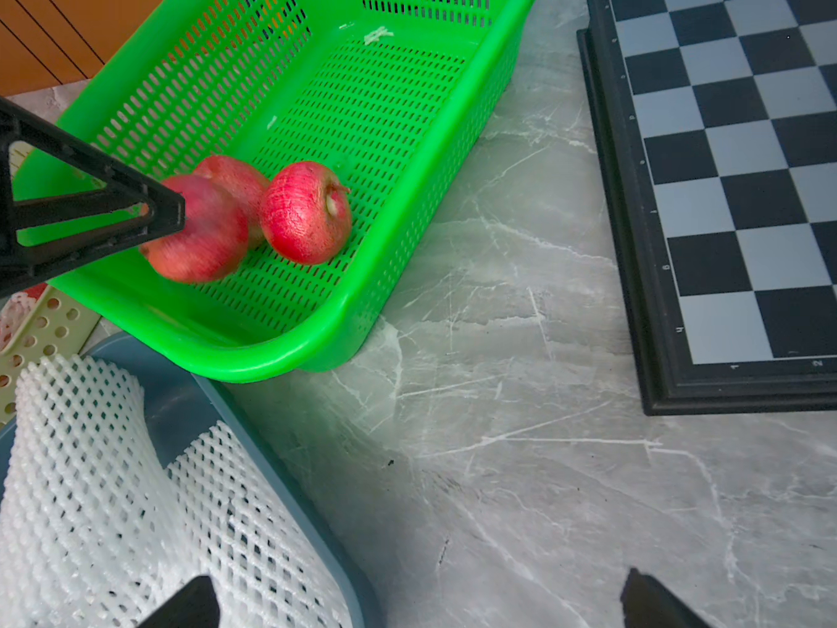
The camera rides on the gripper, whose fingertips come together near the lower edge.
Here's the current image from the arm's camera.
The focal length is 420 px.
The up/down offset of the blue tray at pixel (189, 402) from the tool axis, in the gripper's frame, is 2.8 inches down.
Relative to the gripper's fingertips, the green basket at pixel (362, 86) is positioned 2.3 inches to the left, 5.0 inches up and 15.0 inches forward.
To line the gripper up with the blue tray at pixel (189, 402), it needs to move 6.7 inches to the left.
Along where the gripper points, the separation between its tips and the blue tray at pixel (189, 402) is 7.6 inches.
